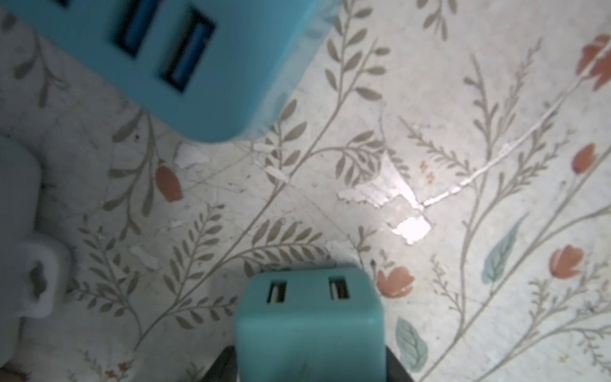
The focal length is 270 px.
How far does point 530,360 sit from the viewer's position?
0.315ft

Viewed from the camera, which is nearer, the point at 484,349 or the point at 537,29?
the point at 537,29

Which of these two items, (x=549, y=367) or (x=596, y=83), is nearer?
(x=596, y=83)

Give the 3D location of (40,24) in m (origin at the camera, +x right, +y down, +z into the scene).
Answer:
(-0.045, -0.026, 0.047)

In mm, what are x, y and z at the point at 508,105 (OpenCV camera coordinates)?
(58, -22, 78)

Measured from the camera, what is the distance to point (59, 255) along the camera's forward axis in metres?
0.08

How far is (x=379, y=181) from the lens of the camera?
83 millimetres

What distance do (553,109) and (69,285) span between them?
16.3 cm

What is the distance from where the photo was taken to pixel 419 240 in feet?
0.28

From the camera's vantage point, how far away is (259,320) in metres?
0.07

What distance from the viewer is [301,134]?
0.262ft

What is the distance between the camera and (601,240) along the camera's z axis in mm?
86

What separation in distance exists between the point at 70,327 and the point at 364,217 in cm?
11.2

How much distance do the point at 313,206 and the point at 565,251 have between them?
0.09 metres

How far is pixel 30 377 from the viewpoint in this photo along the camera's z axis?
0.10 metres

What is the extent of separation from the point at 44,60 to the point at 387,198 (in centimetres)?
10.5

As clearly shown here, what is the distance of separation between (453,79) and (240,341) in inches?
3.45

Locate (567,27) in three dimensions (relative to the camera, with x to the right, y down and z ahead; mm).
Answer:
(69, -40, 74)

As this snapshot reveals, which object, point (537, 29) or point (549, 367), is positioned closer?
point (537, 29)

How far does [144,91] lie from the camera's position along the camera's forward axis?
0.05 m

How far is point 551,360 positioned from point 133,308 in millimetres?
155
